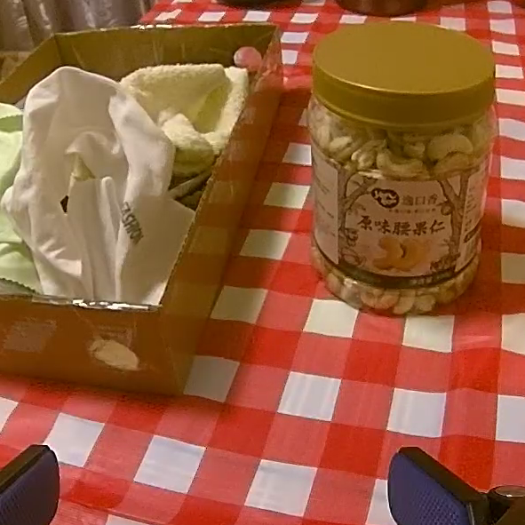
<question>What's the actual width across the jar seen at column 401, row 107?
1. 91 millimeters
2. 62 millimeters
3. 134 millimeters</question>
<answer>1.</answer>
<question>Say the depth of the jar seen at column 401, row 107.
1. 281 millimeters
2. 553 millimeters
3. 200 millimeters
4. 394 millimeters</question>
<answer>1.</answer>
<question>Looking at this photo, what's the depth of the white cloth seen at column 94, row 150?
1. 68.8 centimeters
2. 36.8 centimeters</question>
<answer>2.</answer>
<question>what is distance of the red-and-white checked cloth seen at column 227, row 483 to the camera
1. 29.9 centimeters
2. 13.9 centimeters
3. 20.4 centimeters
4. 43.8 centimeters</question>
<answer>1.</answer>
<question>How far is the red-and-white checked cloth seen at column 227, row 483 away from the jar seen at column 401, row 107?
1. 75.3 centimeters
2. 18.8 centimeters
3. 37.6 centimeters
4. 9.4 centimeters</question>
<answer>2.</answer>
